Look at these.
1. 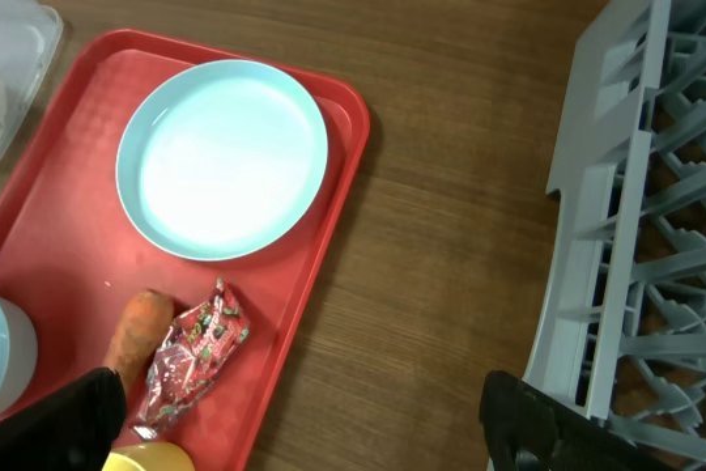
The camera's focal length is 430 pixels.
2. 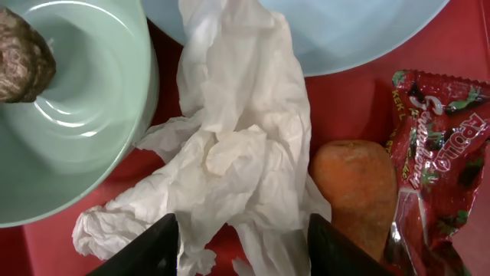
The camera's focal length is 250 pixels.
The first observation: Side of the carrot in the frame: left.
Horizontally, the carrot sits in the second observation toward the right.
